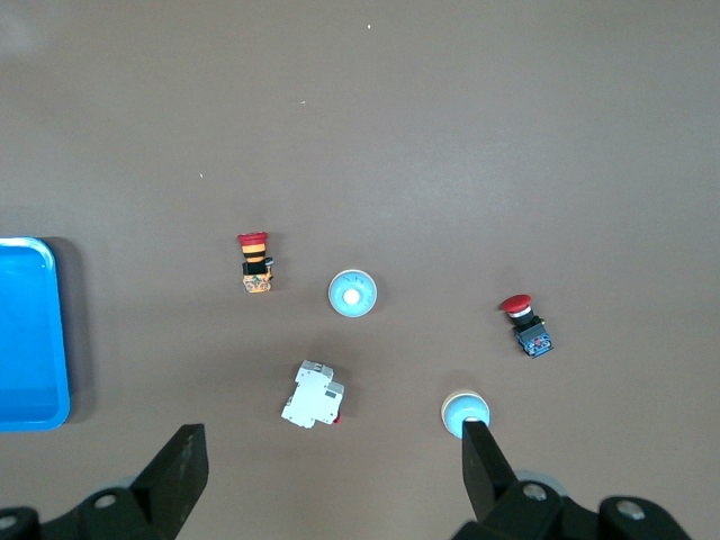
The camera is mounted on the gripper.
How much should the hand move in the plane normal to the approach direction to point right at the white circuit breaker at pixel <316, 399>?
You'd move 1.8 in to the left and 6.1 in down.

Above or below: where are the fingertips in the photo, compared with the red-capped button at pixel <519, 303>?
In the photo, the fingertips are below the red-capped button at pixel <519, 303>.

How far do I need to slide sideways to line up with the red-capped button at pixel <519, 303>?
Approximately 8.5 in to the right.

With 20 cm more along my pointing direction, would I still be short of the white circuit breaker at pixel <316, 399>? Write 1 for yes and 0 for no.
1

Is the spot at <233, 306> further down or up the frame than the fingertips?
In the frame, the spot at <233, 306> appears further up.

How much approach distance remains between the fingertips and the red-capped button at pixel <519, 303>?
Estimated 15.4 in.

